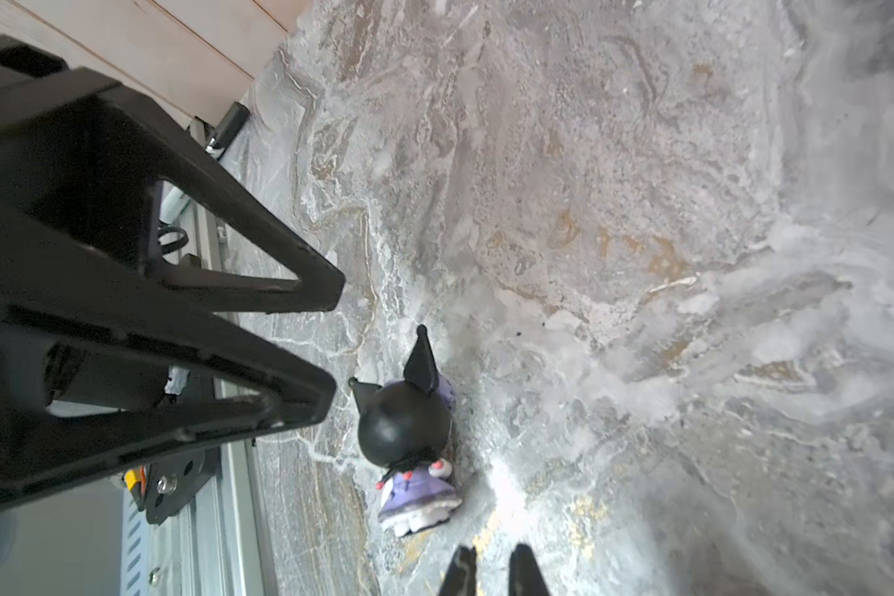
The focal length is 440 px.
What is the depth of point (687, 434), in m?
0.13
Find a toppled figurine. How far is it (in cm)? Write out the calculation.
Pixel: (406, 410)
Endpoints: (360, 443), (450, 420)
Apparent span = sqrt((450 - 360)**2 + (443 - 420)**2) = 93 px
True span ~ 3.3 cm
Distance = focal length * true span / apparent span = 440 * 3.3 / 93 = 15.6 cm
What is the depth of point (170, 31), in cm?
45.3
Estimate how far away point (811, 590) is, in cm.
10.7
